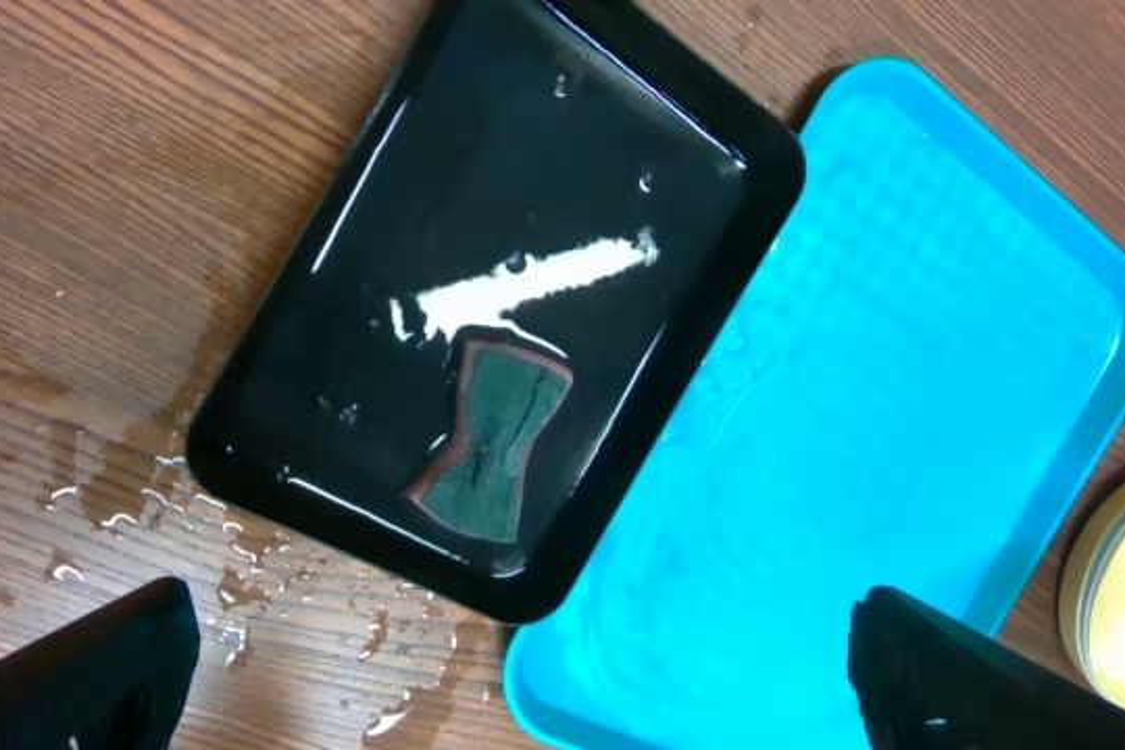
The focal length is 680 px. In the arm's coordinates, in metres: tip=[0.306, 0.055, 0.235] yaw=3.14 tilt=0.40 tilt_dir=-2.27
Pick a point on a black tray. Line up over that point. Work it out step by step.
Black tray: pixel (428, 423)
Where the gripper would land: (391, 375)
Offset right in the image ≈ 0.017 m
Offset up in the image ≈ -0.024 m
Image right, in the arm's axes = (cos(yaw), sin(yaw)) = (cos(3.14), sin(3.14)) = (-1.000, 0.002)
Image up, in the arm's axes = (-sin(yaw), cos(yaw)) = (-0.002, -1.000)
Move = offset right × image right + offset up × image up = 0.017 × (-1.000, 0.002) + (-0.024) × (-0.002, -1.000) = (-0.017, 0.024) m
New position = tip + move = (0.306, 0.055) + (-0.017, 0.024) = (0.289, 0.079) m
Length of the move = √((-0.017)² + 0.024²) = 0.029 m
Lined up before the move (within 0.02 m)? 0.029 ≥ 0.02, so no
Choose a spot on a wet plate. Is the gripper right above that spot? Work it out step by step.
Wet plate: pixel (909, 396)
Where the gripper would land: (391, 375)
Offset right in the image ≈ 0.303 m
Offset up in the image ≈ -0.022 m
Image right, in the arm's axes = (cos(yaw), sin(yaw)) = (cos(3.14), sin(3.14)) = (-1.000, 0.002)
Image up, in the arm's axes = (-sin(yaw), cos(yaw)) = (-0.002, -1.000)
Move = offset right × image right + offset up × image up = 0.303 × (-1.000, 0.002) + (-0.022) × (-0.002, -1.000) = (-0.303, 0.023) m
New position = tip + move = (0.306, 0.055) + (-0.303, 0.023) = (0.003, 0.078) m
Length of the move = √((-0.303)² + 0.023²) = 0.304 m
Lined up (within 0.02 m)? 0.304 ≥ 0.02, so no
